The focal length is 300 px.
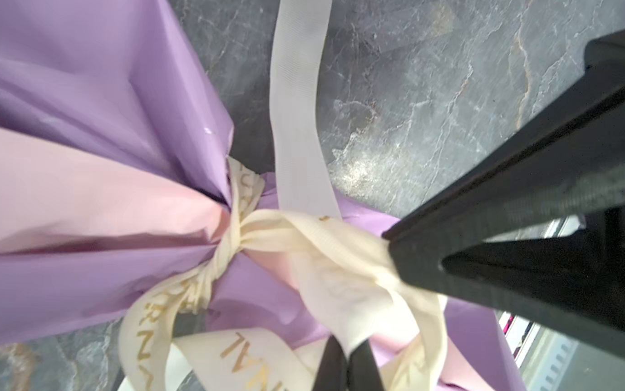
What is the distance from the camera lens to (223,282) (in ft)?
0.380

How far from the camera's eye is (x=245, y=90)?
15.0 cm

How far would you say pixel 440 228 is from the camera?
0.080 metres

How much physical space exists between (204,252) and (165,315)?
27 mm

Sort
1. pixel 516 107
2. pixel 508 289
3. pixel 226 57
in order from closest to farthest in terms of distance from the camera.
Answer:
pixel 508 289 → pixel 226 57 → pixel 516 107

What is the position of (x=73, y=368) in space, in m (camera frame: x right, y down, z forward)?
(-0.104, 0.071, 0.151)

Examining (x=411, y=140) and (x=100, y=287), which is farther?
(x=411, y=140)

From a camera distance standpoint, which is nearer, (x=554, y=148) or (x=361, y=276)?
(x=554, y=148)

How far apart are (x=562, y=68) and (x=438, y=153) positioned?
13.8 cm

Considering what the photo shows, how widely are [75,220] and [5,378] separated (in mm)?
103

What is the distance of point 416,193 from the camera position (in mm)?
196

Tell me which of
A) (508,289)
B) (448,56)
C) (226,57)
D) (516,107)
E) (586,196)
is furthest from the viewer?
(516,107)

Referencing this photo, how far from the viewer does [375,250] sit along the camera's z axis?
97 mm

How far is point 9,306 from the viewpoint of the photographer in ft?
0.303

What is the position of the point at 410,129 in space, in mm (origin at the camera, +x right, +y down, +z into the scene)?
(62, -39, 185)

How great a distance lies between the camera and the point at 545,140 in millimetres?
71

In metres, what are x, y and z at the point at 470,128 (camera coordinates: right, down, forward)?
(0.111, -0.044, 0.202)

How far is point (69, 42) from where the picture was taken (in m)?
0.088

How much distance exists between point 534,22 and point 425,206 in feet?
0.695

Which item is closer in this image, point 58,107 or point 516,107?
point 58,107

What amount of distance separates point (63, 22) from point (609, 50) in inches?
5.98

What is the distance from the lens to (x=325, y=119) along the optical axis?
0.545 ft

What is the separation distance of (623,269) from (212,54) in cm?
16.6
